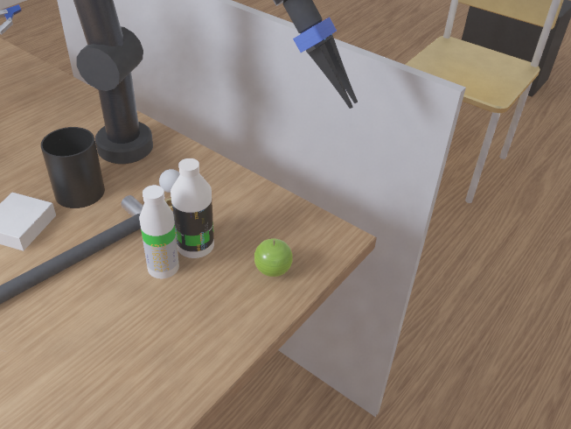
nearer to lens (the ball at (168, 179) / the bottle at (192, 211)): The bottle.
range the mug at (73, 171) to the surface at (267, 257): 365 mm.
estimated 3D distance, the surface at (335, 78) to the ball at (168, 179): 350 mm.
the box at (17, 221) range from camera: 993 mm.
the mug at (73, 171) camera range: 1012 mm.
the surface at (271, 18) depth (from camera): 1216 mm.
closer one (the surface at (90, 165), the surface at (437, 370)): The surface at (90, 165).
